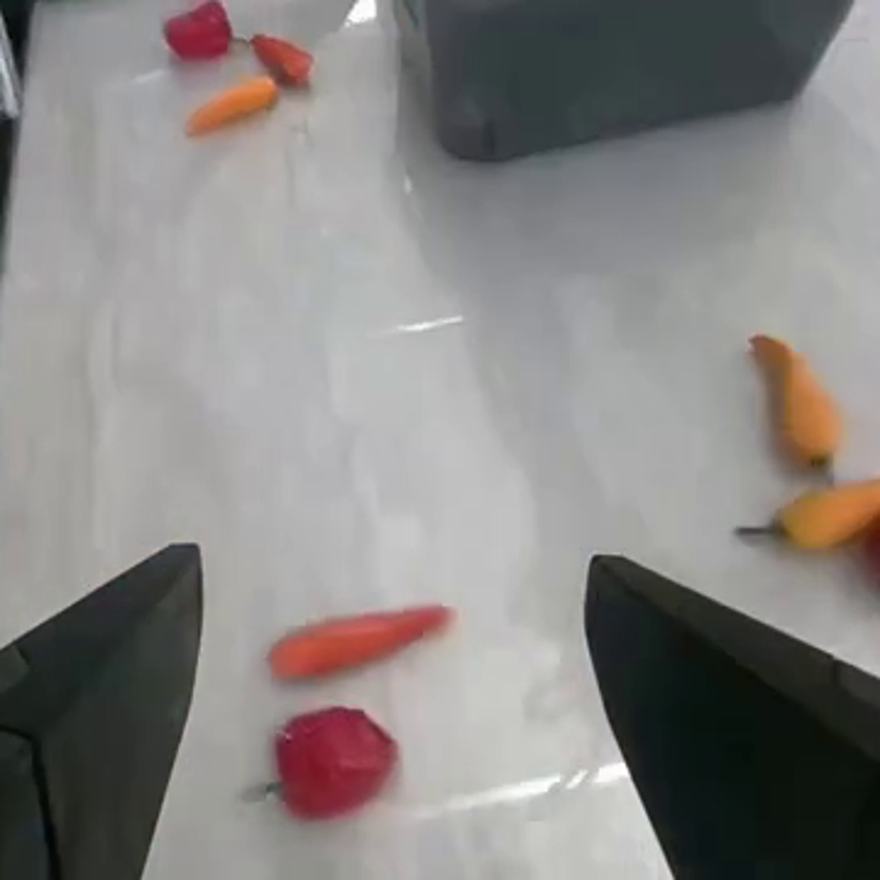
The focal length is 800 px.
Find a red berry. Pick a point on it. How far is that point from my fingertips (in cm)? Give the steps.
Where the fingertips would meet: at (405, 578), depth ≈ 10.9 cm
Red berry: at (333, 744), depth ≈ 22.2 cm
Forward = object depth - fingertip depth = 22.2 - 10.9 = 11.3 cm
Right of the fingertips ≈ -0.9 cm
Down from the fingertips ≈ 6.6 cm
Distance = √(forward² + right² + down²) = √(11.3² + (-0.9)² + 6.6²) = 13.1 cm
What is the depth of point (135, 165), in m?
0.40
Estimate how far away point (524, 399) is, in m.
0.30
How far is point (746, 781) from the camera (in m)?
0.07
